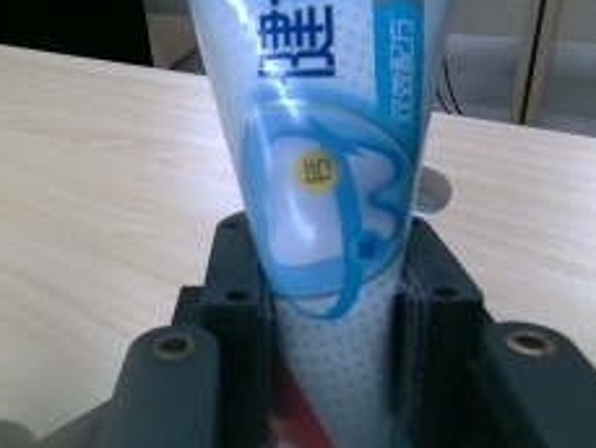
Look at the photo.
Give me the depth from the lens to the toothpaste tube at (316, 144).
Around 0.08 m.

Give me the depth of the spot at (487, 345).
Around 0.07 m.

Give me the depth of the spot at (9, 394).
Around 0.25 m.

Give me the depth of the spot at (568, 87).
Around 1.31 m.

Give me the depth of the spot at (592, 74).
Around 1.27 m.

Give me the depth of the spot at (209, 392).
Around 0.06 m.

